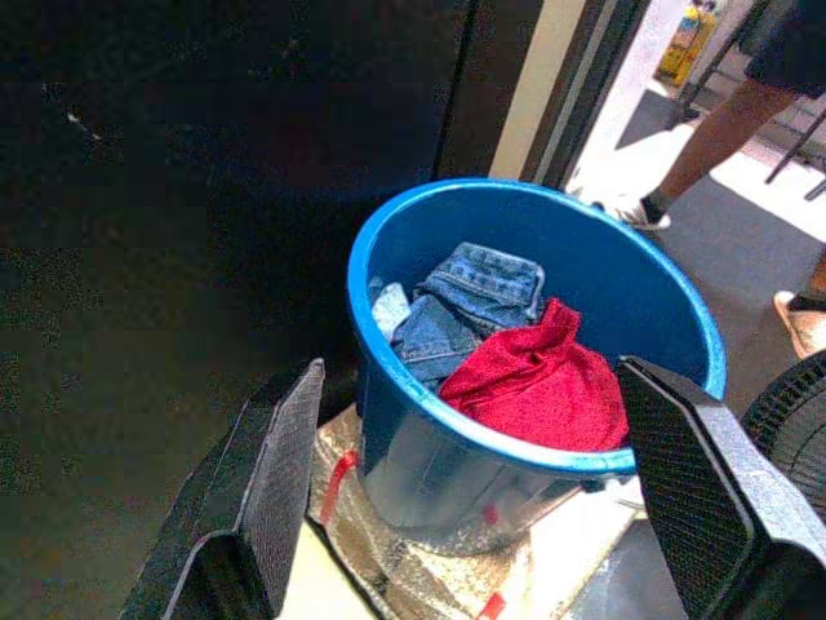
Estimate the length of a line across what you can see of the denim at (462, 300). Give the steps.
Physical size ≈ 8.2 cm
Endpoints: (439, 267), (486, 336)
Size in pixels = √((486 − 439)² + (336 − 267)²) = 83 px
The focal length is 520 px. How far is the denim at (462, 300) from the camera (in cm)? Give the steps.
Depth = focal length × physical size / size in pixels = 520 × 8.2 / 83 = 51.4 cm
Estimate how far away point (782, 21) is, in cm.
102.6
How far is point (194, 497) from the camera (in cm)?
7.5
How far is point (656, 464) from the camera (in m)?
0.095
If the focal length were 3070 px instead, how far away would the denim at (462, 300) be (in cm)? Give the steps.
Depth = focal length × physical size / size in pixels = 3070 × 8.2 / 83 = 303.3 cm
